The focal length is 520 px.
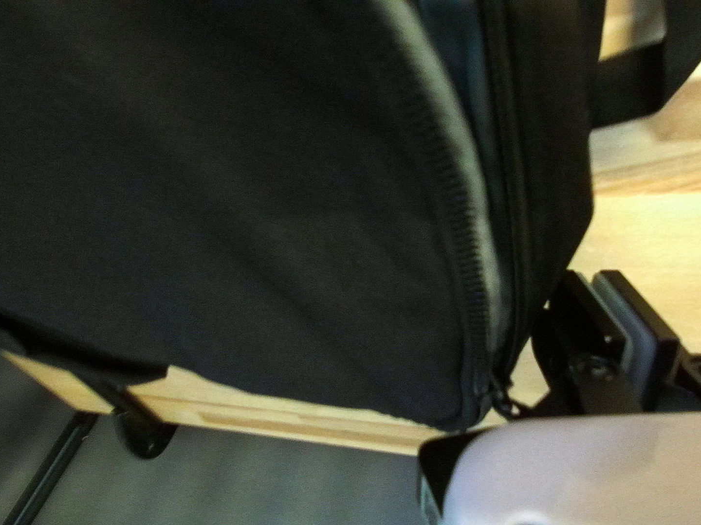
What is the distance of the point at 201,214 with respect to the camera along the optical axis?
0.165 meters

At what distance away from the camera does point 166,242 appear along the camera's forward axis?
17.7 centimetres

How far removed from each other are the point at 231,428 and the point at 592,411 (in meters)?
0.601

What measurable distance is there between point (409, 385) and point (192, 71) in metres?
0.114

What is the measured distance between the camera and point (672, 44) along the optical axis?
17.6 centimetres

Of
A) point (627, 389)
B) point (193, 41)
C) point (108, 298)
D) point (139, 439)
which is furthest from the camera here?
point (139, 439)

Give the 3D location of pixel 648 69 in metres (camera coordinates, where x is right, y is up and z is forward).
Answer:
(0.113, 0.074, 0.192)

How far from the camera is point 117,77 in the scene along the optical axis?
148mm

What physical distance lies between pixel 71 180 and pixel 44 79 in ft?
0.104

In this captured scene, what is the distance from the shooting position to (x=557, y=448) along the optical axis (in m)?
0.074

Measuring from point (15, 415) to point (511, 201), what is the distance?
0.950m

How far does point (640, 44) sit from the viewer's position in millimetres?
190

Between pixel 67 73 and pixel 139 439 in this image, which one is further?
pixel 139 439

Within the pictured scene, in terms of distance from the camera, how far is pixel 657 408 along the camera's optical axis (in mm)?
114

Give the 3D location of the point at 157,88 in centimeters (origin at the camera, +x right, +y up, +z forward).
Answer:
(-5.3, 4.8, 14.7)

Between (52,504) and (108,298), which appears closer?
(108,298)

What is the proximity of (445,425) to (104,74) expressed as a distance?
14.9 centimetres

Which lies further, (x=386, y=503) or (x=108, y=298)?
(x=386, y=503)

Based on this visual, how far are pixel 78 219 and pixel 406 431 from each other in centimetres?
40.5

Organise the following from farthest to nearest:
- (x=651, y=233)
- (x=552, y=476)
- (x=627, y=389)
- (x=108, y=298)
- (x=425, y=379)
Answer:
(x=651, y=233)
(x=108, y=298)
(x=425, y=379)
(x=627, y=389)
(x=552, y=476)

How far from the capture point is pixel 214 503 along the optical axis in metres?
0.768

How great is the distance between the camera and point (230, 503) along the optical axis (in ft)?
2.502

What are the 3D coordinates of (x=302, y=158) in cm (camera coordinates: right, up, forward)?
(-1.3, 2.9, 14.4)
